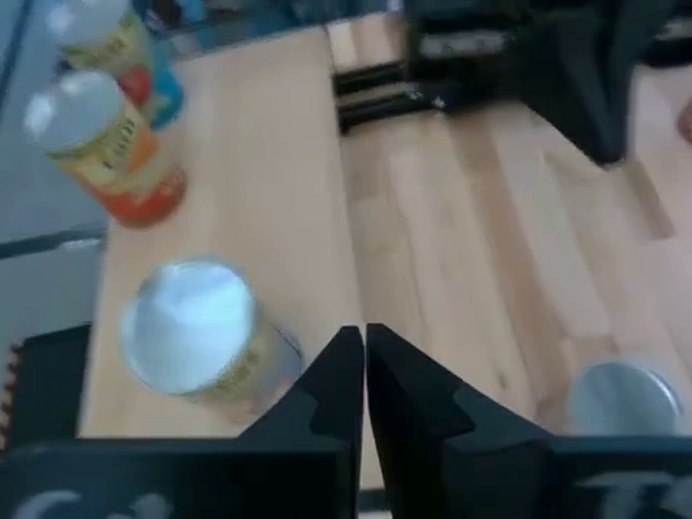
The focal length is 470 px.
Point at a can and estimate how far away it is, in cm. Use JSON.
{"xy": [90, 130], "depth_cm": 28.1}
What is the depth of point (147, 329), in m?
0.21
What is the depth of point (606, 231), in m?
0.44
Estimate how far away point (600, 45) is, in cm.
22.8
